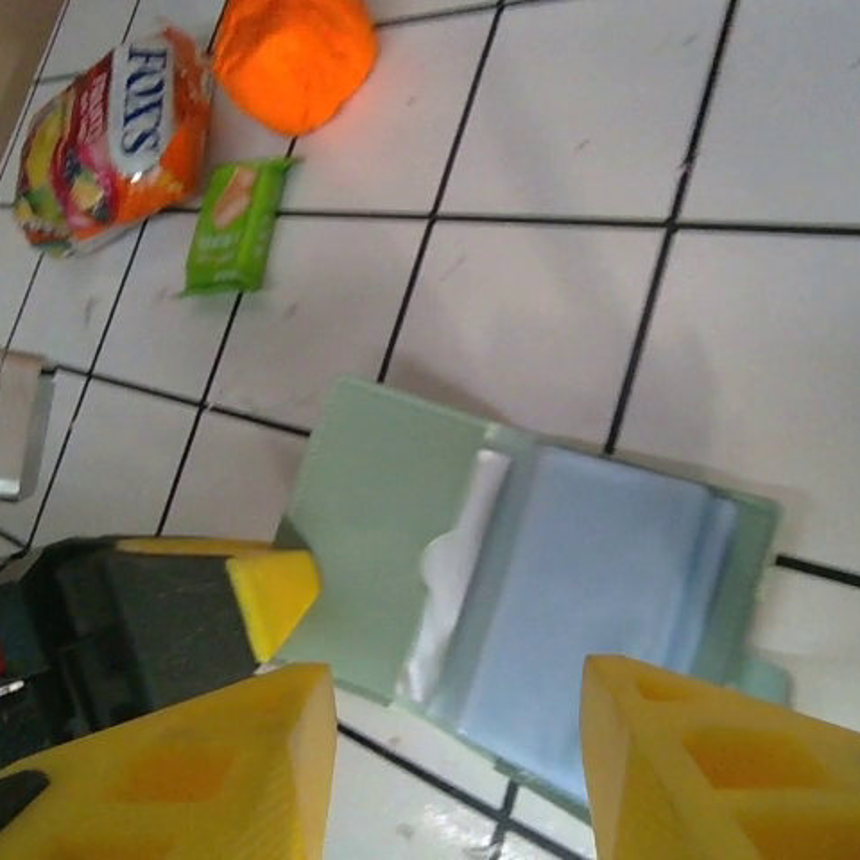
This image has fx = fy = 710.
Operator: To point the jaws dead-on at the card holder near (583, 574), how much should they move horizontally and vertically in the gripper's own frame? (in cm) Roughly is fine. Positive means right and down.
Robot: (4, 6)
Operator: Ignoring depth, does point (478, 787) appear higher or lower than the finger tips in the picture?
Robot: lower
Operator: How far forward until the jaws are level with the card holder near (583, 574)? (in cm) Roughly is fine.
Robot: 11
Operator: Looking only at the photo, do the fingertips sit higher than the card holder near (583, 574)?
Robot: no
